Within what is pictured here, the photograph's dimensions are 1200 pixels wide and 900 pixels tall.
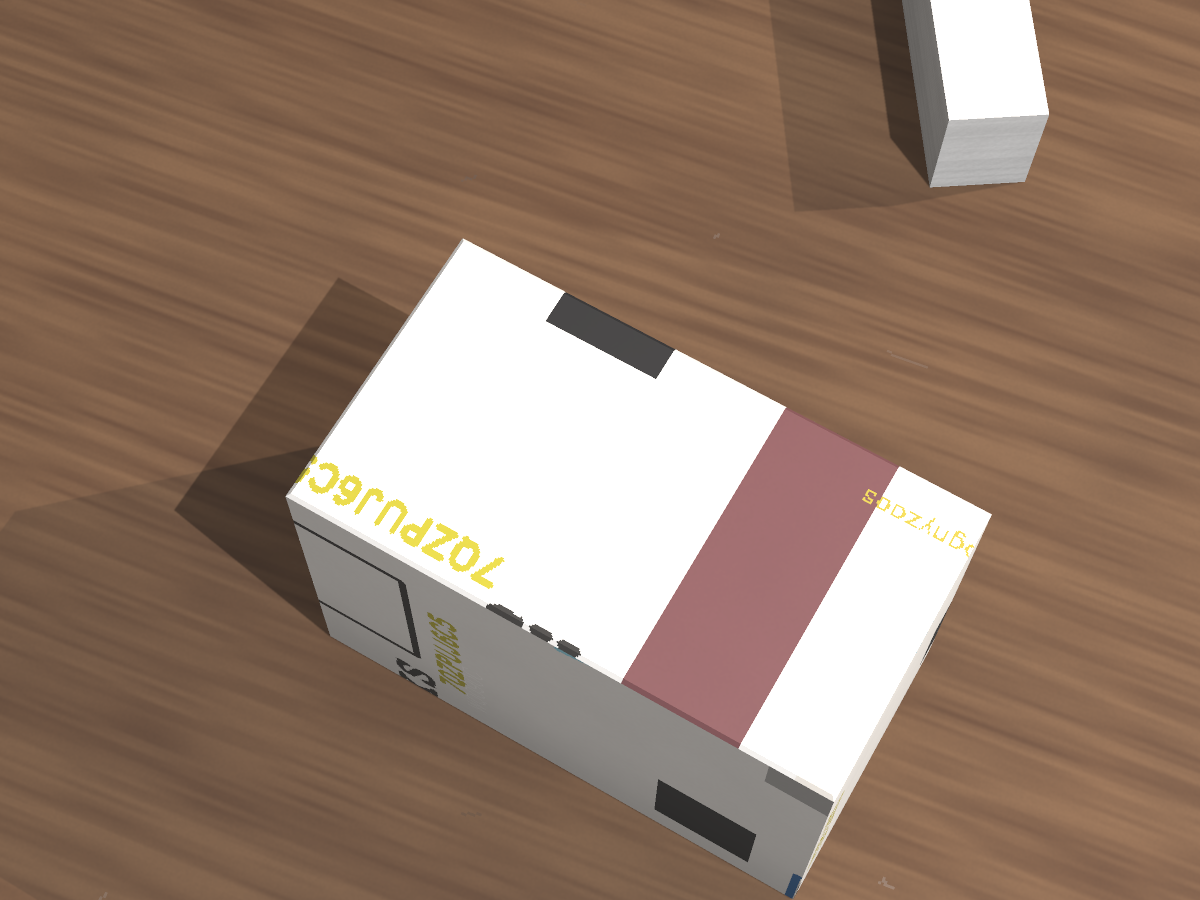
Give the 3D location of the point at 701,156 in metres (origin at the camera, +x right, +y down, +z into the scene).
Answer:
(0.024, -0.071, 0.540)

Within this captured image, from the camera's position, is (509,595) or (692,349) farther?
(692,349)

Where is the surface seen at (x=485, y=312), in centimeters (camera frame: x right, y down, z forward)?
(-2.2, -2.6, 43.0)

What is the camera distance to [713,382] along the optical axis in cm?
42.4

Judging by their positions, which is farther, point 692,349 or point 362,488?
point 692,349

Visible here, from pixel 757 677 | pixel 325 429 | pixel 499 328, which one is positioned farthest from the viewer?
pixel 325 429

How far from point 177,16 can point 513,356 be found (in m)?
0.179

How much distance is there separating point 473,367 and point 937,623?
0.344ft

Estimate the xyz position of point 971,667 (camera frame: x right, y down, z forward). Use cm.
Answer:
(8.1, 4.8, 49.0)

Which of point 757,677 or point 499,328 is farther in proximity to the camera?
point 499,328

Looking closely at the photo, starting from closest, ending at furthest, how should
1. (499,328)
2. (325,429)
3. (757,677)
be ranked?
1. (757,677)
2. (499,328)
3. (325,429)

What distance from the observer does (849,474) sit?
16.42 inches

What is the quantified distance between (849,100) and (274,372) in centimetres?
15.5

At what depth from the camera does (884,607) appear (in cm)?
40.7

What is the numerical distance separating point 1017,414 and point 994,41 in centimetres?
8.6

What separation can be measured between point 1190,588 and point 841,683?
0.429 feet

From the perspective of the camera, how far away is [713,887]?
0.470m

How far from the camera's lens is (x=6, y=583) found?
0.495m

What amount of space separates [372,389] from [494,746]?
9.7cm

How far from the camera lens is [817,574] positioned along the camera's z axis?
409 mm

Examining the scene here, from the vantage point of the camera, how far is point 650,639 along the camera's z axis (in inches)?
15.91

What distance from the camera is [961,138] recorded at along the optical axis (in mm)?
517

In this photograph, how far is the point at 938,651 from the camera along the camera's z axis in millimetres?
491
